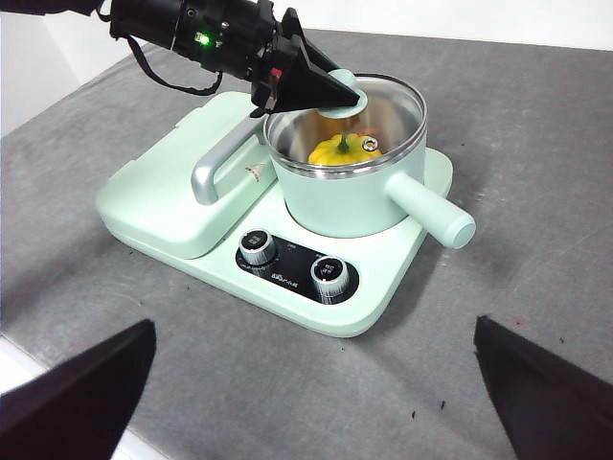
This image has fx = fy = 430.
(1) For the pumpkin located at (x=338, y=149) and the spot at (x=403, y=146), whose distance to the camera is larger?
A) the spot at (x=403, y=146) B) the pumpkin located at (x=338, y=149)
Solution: B
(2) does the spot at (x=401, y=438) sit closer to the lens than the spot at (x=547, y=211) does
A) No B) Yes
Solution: B
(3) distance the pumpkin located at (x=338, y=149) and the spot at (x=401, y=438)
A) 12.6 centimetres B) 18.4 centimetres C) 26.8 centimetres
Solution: C
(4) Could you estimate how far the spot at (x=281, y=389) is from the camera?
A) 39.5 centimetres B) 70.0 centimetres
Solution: A
